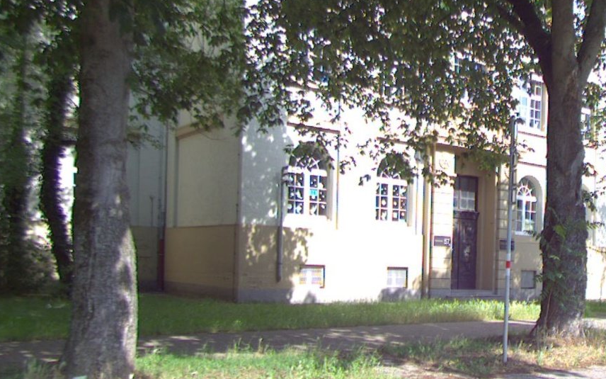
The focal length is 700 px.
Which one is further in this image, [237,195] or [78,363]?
[237,195]

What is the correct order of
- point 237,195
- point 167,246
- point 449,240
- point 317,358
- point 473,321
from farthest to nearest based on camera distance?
point 167,246, point 449,240, point 237,195, point 473,321, point 317,358

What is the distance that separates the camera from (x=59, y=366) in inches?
275

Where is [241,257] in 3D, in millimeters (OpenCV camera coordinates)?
(-1692, 1924, 21012)

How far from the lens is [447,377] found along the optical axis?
8057 millimetres

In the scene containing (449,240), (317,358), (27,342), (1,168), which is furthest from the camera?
(449,240)

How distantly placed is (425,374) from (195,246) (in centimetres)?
1631

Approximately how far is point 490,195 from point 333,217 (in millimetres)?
6943

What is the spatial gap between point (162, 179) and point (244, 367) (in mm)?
19100

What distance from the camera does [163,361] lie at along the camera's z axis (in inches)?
326

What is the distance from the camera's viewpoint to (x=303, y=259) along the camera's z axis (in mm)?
21939

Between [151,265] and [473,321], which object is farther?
[151,265]

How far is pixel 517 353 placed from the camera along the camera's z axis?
940 cm

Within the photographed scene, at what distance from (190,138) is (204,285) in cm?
514

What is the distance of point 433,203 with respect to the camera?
79.5 feet

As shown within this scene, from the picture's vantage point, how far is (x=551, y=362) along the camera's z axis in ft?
29.8

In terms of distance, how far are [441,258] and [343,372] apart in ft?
54.1

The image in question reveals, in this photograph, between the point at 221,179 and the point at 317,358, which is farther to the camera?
the point at 221,179

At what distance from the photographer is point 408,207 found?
24524 millimetres

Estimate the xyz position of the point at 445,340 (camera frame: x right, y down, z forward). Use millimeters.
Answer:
(2238, 2278, 10766)

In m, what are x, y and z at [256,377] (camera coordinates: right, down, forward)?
(-0.49, 1.95, 7.65)

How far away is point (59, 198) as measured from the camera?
2535 centimetres

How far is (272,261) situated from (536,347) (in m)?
12.0
